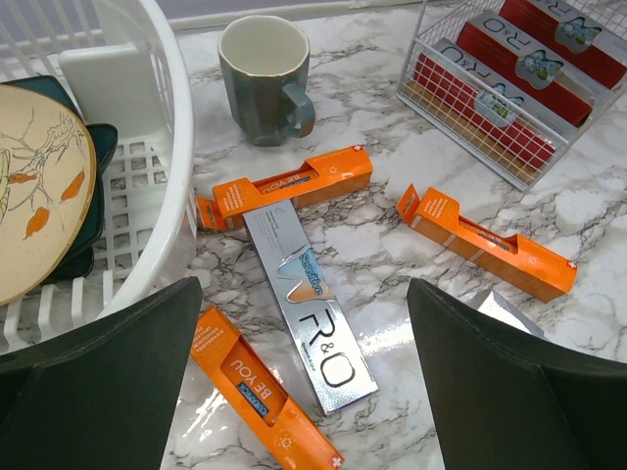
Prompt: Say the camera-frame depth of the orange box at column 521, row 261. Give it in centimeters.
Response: about 35.9 centimeters

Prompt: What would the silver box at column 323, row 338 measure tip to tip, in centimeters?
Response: about 18.2 centimeters

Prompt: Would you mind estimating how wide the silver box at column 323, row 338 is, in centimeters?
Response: about 4.5 centimeters

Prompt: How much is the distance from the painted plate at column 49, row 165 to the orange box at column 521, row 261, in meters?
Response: about 0.429 meters

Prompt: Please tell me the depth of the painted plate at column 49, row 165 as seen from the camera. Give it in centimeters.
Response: about 32.1 centimeters

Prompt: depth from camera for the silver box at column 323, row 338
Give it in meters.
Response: about 0.310 meters

